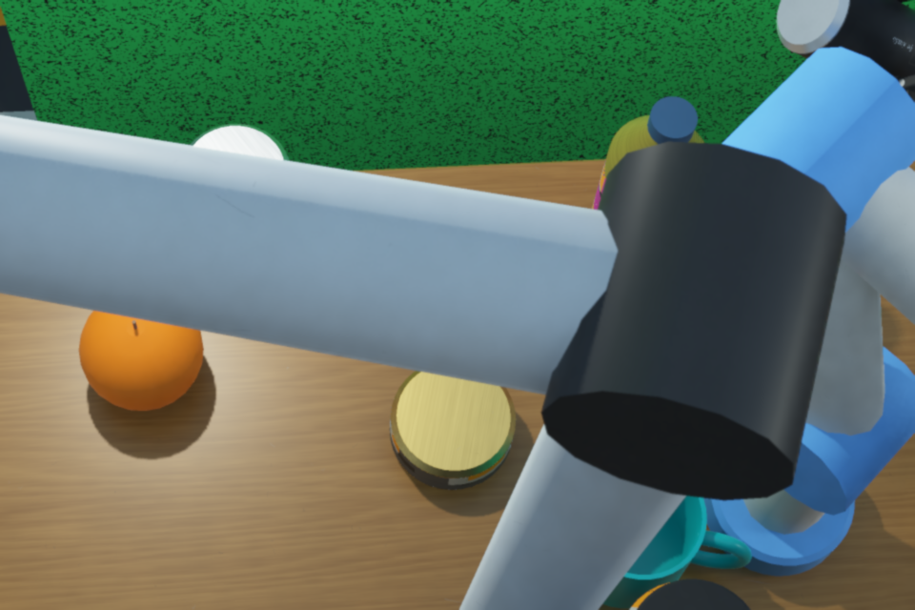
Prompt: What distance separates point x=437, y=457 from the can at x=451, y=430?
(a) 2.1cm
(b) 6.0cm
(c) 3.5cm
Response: a

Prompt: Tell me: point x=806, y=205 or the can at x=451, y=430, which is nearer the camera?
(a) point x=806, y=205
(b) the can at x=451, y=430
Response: a

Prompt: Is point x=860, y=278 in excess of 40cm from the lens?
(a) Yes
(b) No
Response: a

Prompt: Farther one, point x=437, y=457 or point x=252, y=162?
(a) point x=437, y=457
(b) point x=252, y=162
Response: a

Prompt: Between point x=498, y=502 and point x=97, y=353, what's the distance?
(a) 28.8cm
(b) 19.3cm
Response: a

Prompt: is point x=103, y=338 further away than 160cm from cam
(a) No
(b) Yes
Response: a

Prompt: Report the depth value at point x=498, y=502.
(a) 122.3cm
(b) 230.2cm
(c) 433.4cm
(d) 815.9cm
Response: a

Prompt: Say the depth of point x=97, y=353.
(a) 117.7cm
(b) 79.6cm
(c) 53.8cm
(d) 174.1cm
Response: a

